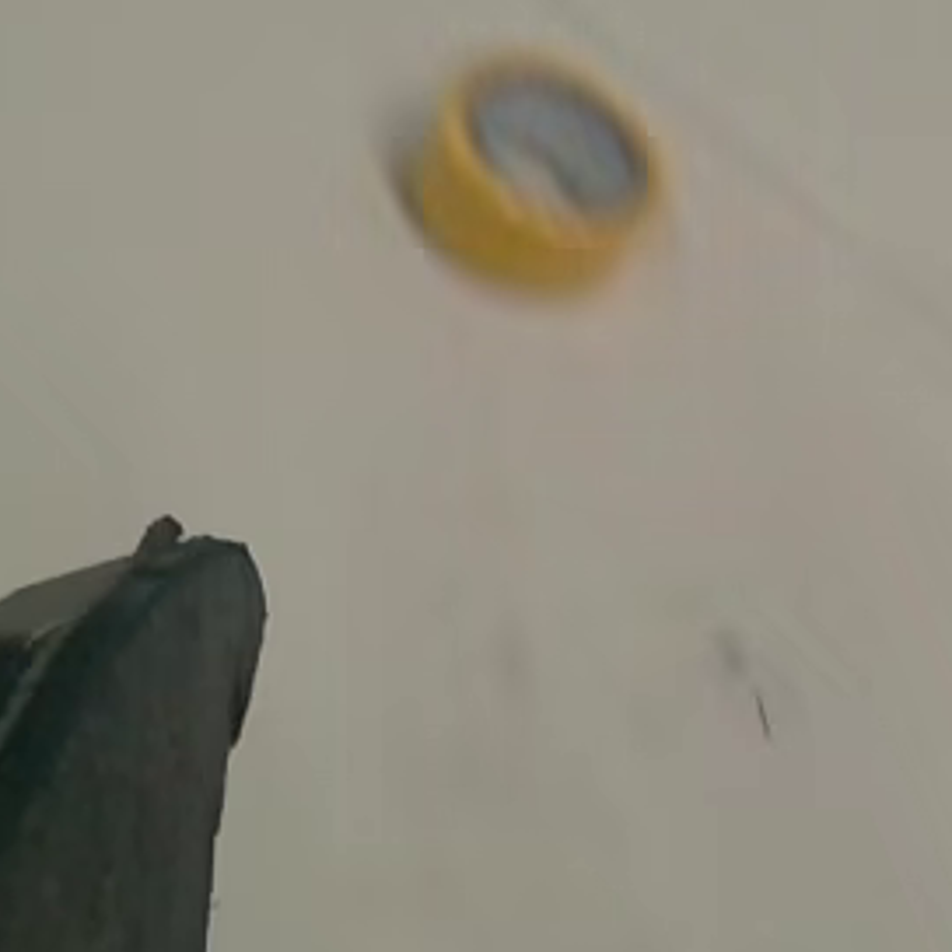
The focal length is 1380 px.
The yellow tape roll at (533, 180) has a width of 4 centimetres.
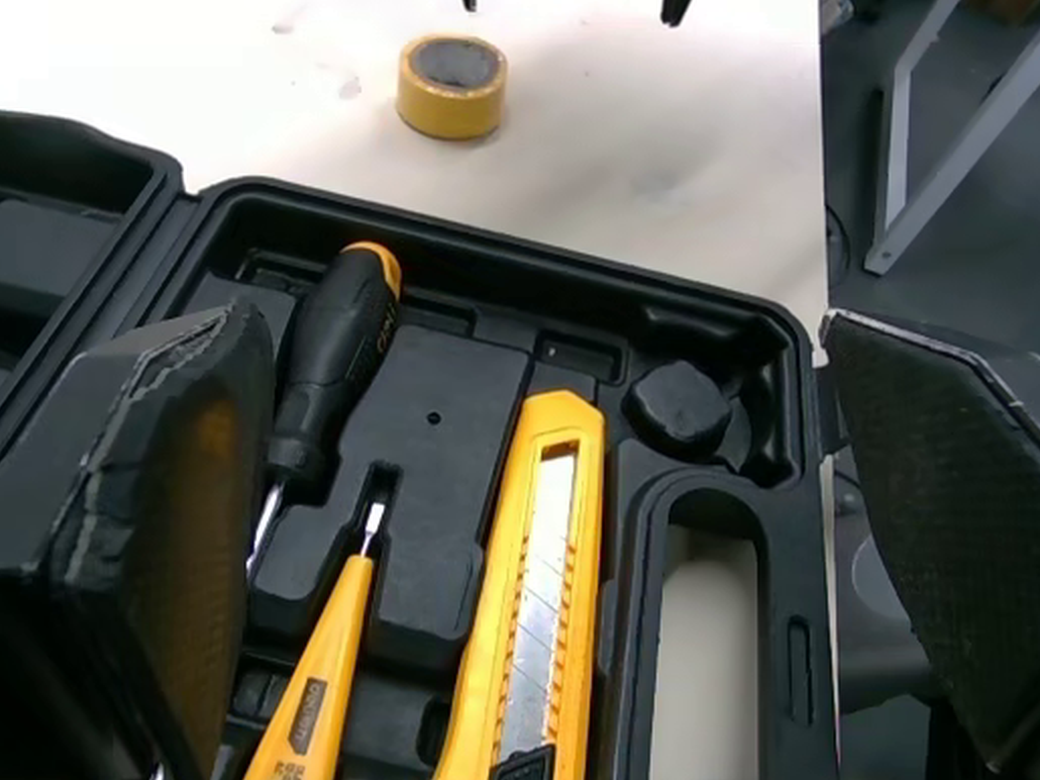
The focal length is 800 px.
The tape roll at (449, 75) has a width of 4 centimetres.
